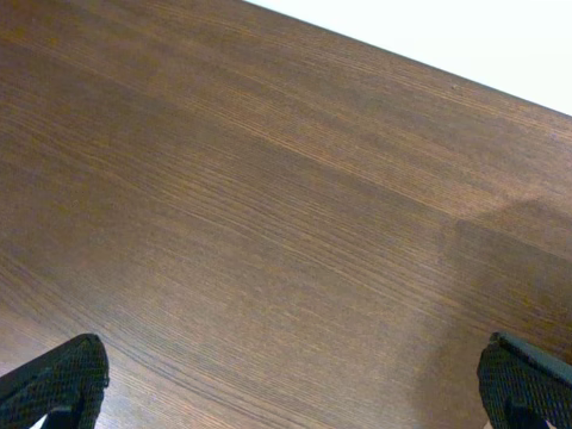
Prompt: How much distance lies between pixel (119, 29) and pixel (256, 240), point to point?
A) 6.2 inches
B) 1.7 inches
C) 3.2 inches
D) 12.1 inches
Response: D) 12.1 inches

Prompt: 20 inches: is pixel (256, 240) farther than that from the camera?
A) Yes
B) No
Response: B) No

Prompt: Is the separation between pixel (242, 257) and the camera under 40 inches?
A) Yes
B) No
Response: A) Yes

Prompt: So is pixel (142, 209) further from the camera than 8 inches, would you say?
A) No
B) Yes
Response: B) Yes

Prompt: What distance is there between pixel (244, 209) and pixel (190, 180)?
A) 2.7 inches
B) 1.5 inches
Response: A) 2.7 inches

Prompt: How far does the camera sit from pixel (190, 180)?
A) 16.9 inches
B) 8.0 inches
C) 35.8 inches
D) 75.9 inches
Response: A) 16.9 inches

